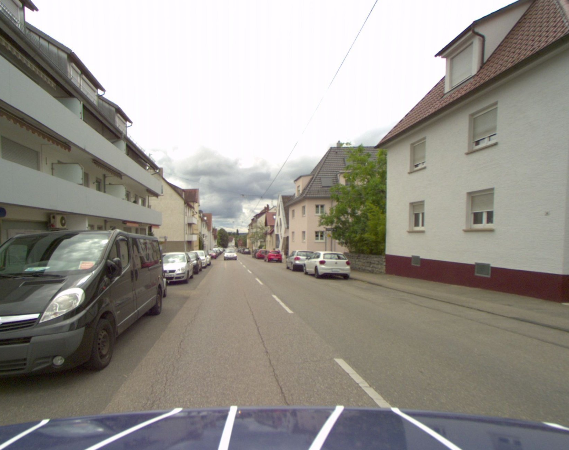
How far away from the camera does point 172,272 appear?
1313 cm

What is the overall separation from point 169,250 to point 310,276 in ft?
94.5

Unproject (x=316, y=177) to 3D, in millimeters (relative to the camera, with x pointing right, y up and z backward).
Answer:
(3127, 5259, -37238)

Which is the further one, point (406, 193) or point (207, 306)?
point (406, 193)

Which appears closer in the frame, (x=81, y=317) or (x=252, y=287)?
(x=81, y=317)

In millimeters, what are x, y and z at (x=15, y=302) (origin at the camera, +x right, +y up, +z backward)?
(-3158, -891, -3161)

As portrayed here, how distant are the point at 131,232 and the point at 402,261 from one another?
18.6 m

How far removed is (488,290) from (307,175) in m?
28.4

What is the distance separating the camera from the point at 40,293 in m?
3.38

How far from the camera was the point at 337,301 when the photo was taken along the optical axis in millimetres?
10114

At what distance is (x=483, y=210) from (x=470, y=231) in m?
0.92

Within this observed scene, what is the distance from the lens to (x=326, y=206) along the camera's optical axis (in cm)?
3577

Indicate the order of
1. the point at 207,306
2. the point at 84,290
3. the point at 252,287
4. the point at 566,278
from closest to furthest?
the point at 84,290 < the point at 207,306 < the point at 566,278 < the point at 252,287

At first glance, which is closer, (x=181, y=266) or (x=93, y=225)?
(x=181, y=266)

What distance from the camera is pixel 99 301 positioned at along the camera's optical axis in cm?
375

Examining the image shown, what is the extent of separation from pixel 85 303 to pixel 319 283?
1279 centimetres

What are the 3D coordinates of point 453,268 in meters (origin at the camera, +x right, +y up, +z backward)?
(6.54, -1.81, -13.74)

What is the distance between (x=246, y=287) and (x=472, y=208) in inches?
359

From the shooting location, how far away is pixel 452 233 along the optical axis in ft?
45.6

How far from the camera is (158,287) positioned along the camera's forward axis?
710 centimetres

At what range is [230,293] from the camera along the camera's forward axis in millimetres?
11266

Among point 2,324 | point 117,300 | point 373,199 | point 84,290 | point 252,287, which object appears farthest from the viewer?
point 373,199

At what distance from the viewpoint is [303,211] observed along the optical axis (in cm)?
3806
